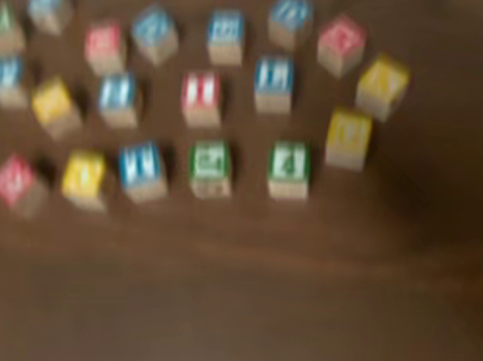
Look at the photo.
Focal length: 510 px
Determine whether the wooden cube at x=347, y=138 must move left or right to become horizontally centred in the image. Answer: left
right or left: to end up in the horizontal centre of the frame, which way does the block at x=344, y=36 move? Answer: left
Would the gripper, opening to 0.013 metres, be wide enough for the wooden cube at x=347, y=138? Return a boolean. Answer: false
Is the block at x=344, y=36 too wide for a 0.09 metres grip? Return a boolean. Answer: false
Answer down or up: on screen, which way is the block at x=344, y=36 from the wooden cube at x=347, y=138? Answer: up
